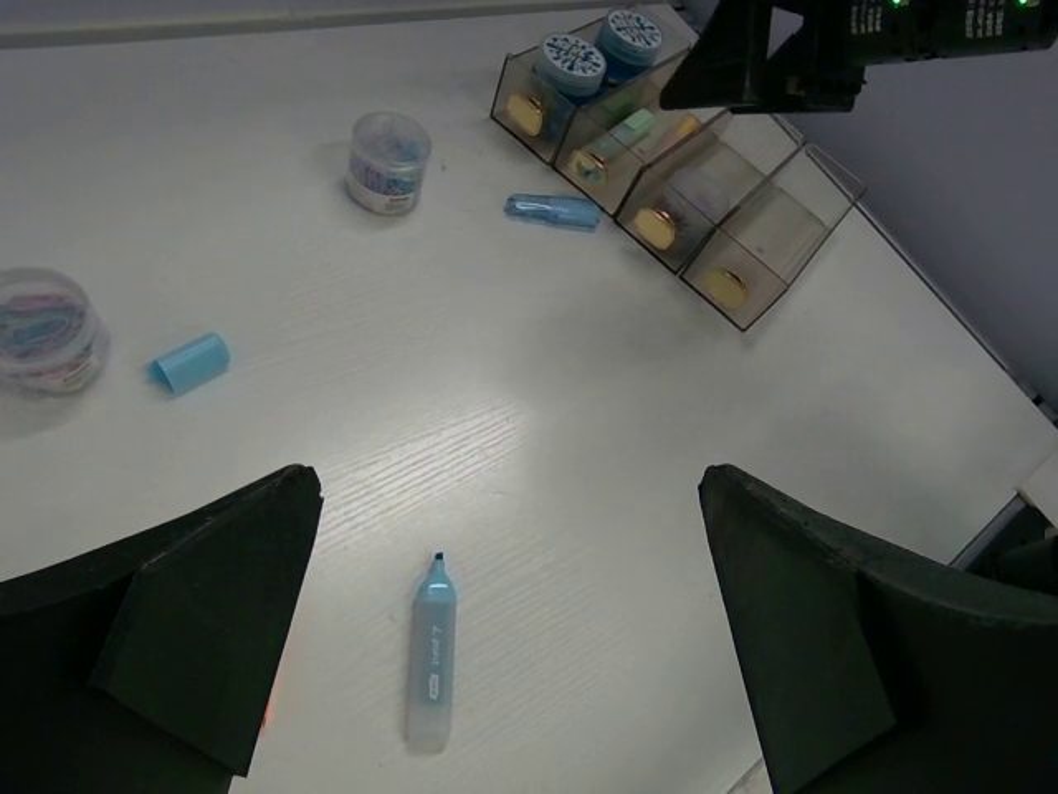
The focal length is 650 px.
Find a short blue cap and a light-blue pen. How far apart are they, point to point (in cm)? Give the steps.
Short blue cap: at (190, 361), depth ≈ 38.3 cm
Light-blue pen: at (430, 654), depth ≈ 35.5 cm
Difference in the image plane ≈ 22.0 cm
Depth difference = 38.3 - 35.5 = 2.8 cm
Total distance = √(difference in the image plane² + depth difference²) = √(22.0² + 2.8²) = 22.2 cm
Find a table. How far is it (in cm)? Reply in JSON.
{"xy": [496, 381], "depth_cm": 46.6}
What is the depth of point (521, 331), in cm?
49.4
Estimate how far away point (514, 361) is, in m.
0.479
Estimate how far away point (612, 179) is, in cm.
56.4
